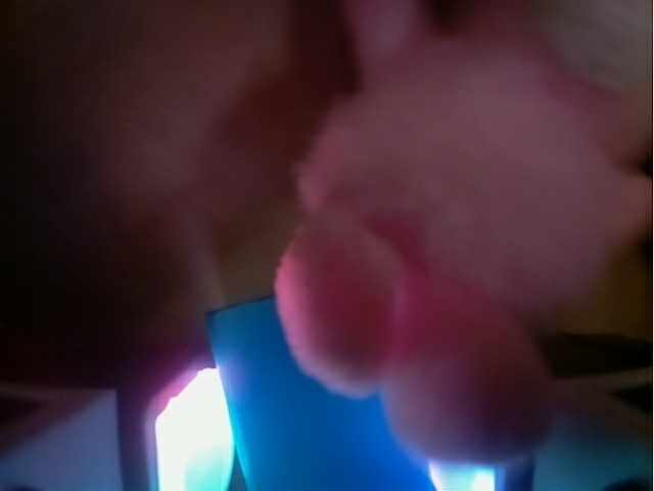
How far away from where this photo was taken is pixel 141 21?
0.050 m

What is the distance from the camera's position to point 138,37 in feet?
0.167

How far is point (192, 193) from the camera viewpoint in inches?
2.59

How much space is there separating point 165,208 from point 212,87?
0.079 ft

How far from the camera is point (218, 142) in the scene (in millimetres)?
64

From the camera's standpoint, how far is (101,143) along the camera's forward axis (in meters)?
0.057

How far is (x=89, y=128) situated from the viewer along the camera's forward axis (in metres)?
0.056

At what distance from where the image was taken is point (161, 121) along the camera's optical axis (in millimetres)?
59

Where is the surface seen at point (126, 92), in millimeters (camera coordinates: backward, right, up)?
(-55, -31, 27)

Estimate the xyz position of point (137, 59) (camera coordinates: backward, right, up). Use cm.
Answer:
(-5.3, -2.8, 3.1)

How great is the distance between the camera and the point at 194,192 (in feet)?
0.216

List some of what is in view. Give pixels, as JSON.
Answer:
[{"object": "pink plush", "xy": [450, 235]}, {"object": "blue block", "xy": [308, 419]}]
